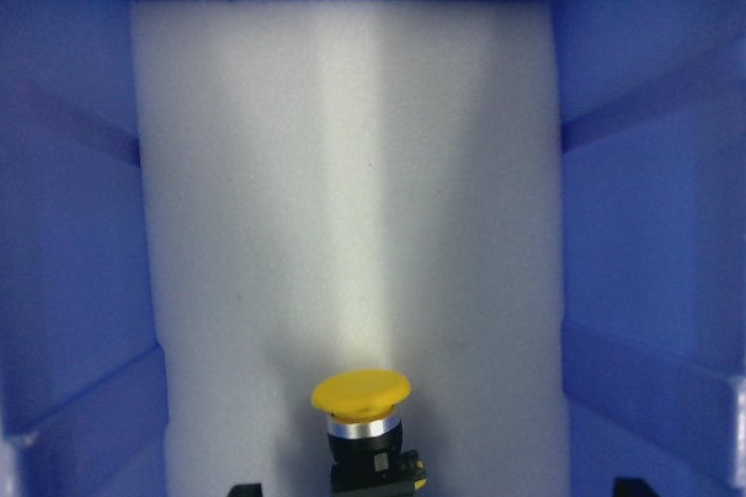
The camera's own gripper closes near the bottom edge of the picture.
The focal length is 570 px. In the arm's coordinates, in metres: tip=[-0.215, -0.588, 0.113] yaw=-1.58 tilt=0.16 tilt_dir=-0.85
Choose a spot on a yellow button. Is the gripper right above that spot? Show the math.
Yellow button: pixel (358, 396)
Going straight down, the gripper lands at: (405, 437)
Gap right in the picture ≈ -0.017 m
Gap up in the picture ≈ 0.017 m
Picture right, in the arm's axes = (cos(yaw), sin(yaw)) = (cos(-1.58), sin(-1.58)) = (-0.009, -1.000)
Picture up, in the arm's axes = (-sin(yaw), cos(yaw)) = (1.000, -0.009)
Move = gap right · picture right + gap up · picture up = -0.017 · (-0.009, -1.000) + 0.017 · (1.000, -0.009) = (0.017, 0.017) m
Target = tip + move = (-0.215, -0.588) + (0.017, 0.017) = (-0.198, -0.571) m
Distance to move = √(0.017² + 0.017²) = 0.024 m
Lined up (within 0.02 m)? 0.024 ≥ 0.02, so no
